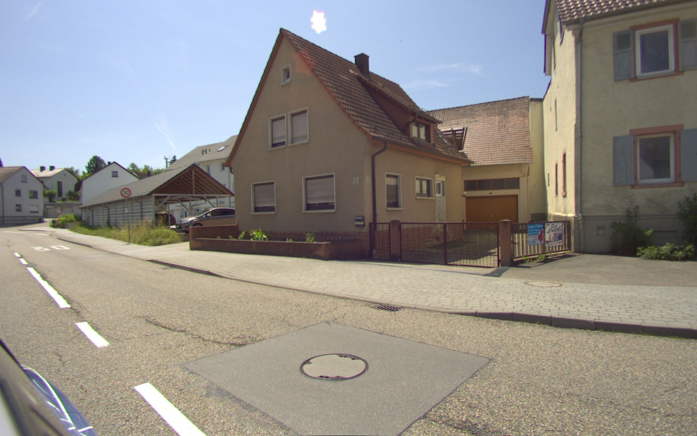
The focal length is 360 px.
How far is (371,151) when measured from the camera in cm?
1326

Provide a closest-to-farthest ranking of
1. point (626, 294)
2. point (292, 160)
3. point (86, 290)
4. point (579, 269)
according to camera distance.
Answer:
point (626, 294)
point (86, 290)
point (579, 269)
point (292, 160)

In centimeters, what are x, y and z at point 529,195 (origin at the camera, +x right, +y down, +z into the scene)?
(1261, -138, 2449)

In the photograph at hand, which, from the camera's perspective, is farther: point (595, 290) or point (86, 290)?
point (86, 290)

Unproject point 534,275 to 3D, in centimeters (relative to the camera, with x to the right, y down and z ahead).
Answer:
(439, 131, 829)

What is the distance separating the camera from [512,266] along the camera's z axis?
32.4 ft

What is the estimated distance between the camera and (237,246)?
14.3 metres

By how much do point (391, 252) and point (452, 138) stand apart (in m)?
12.8

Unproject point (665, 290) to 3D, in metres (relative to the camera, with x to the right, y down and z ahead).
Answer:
(5.64, 1.26, 6.34)

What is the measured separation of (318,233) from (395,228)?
11.4 feet

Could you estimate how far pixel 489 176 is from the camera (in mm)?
25641

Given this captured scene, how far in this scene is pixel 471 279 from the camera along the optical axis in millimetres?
8249

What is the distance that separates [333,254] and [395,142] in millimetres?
4694

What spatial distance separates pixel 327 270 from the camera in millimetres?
9764

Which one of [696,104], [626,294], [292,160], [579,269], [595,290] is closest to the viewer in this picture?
[626,294]

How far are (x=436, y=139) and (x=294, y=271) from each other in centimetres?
1214

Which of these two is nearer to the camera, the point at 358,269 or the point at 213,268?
the point at 358,269

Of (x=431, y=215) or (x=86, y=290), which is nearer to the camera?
(x=86, y=290)

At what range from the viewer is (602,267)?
355 inches

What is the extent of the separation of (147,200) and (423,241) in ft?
63.8

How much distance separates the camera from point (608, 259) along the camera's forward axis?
9951 millimetres

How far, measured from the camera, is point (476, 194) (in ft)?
85.3

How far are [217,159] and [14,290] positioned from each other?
40092 mm
